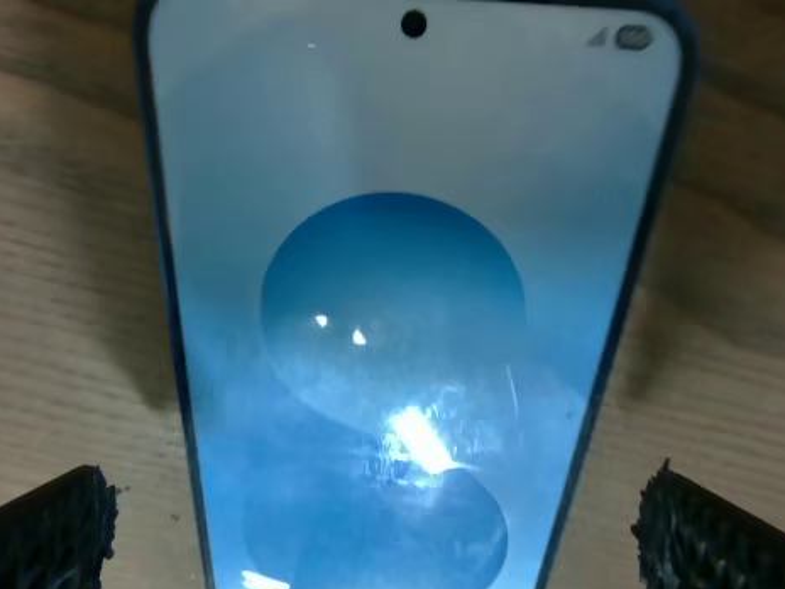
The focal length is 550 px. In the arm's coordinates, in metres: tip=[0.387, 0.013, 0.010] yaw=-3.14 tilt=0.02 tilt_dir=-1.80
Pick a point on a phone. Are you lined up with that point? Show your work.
Phone: pixel (411, 149)
Going straight down, the gripper lands at: (374, 450)
Gap right in the image ≈ 0.005 m
Gap up in the image ≈ 0.057 m
Image right, in the arm's axes = (cos(yaw), sin(yaw)) = (cos(-3.14), sin(-3.14)) = (-1.000, -0.002)
Image up, in the arm's axes = (-sin(yaw), cos(yaw)) = (0.002, -1.000)
Move = gap right × image right + gap up × image up = 0.005 × (-1.000, -0.002) + 0.057 × (0.002, -1.000) = (-0.005, -0.057) m
Goal = tip + move = (0.387, 0.013) + (-0.005, -0.057) = (0.382, -0.044) m
Distance to move = √((-0.005)² + (-0.057)²) = 0.057 m
Lined up (within 0.02 m)? 0.057 ≥ 0.02, so no
